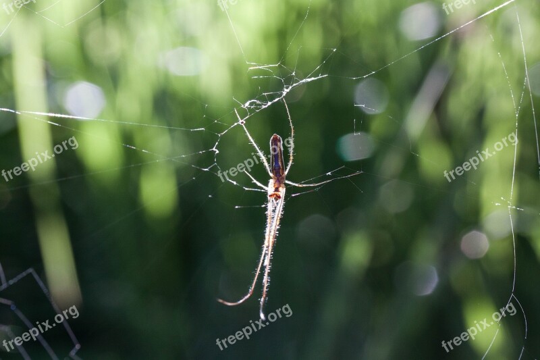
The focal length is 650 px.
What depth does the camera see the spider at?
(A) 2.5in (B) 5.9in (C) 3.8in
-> C
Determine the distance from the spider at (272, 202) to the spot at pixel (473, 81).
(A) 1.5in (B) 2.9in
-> A
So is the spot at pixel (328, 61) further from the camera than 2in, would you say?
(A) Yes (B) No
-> A
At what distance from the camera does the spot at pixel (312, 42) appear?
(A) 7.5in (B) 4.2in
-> B
